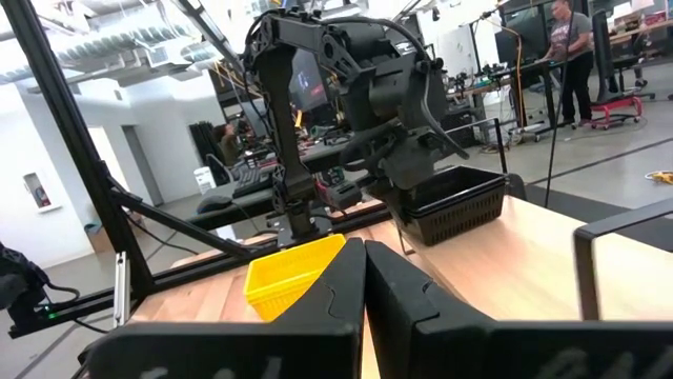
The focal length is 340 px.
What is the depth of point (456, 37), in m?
4.106
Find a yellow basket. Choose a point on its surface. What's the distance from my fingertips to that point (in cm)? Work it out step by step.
Where the fingertips would meet: at (367, 249), depth ≈ 10.9 cm
Yellow basket: at (274, 295), depth ≈ 43.8 cm
Ahead = object depth − fingertip depth = 43.8 − 10.9 = 32.9 cm
Right of the fingertips ≈ -8.7 cm
Down from the fingertips ≈ 11.6 cm
Straight-line distance = √(ahead² + right² + down²) = √(32.9² + (-8.7)² + 11.6²) = 36.0 cm
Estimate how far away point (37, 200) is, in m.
3.811
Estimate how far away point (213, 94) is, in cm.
468.0
